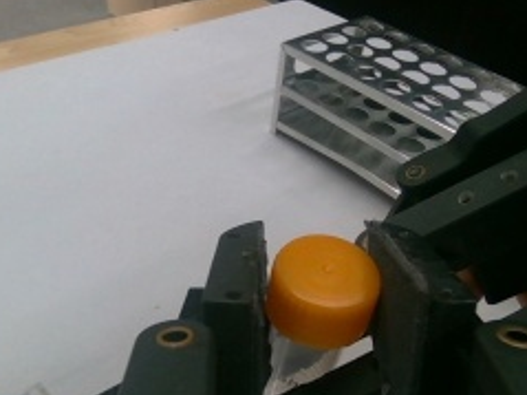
Query: The orange cap — how wide is it in reality? Answer in centimetres. Leave out the unit.
Result: 2.0
